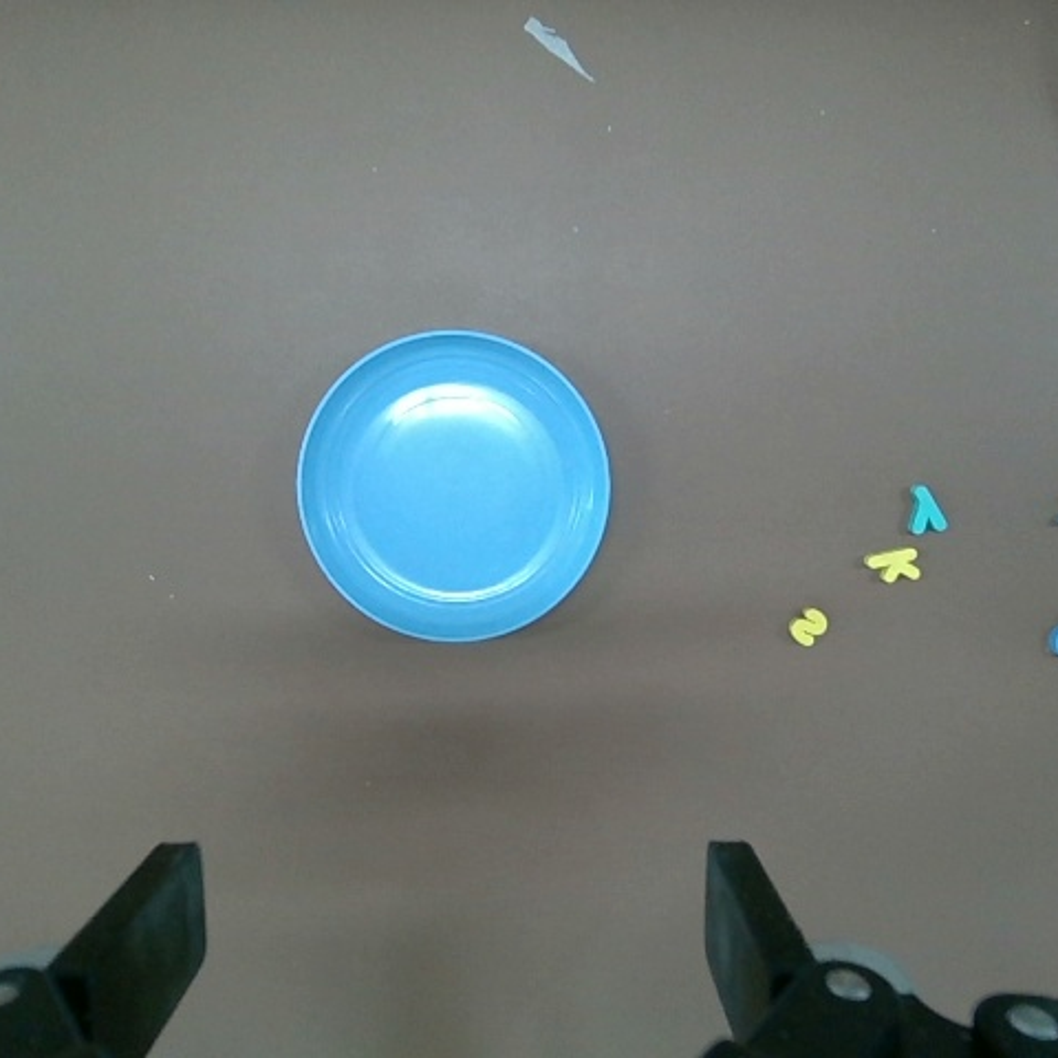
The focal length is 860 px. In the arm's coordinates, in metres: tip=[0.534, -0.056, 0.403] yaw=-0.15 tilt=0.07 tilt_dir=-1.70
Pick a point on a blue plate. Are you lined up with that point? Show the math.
Blue plate: pixel (452, 457)
Going straight down, the gripper lands at: (495, 535)
Gap right in the image ~ -0.026 m
Gap up in the image ~ 0.052 m
Image right, in the arm's axes = (cos(yaw), sin(yaw)) = (cos(-0.15), sin(-0.15)) = (0.989, -0.149)
Image up, in the arm's axes = (-sin(yaw), cos(yaw)) = (0.149, 0.989)
Move = gap right * image right + gap up * image up = -0.026 * (0.989, -0.149) + 0.052 * (0.149, 0.989) = (-0.018, 0.055) m
New position = tip + move = (0.534, -0.056) + (-0.018, 0.055) = (0.516, -0.001) m
Length of the move = sqrt((-0.018)**2 + 0.055**2) = 0.058 m
Lined up (within 0.02 m)? 0.058 >= 0.02, so no
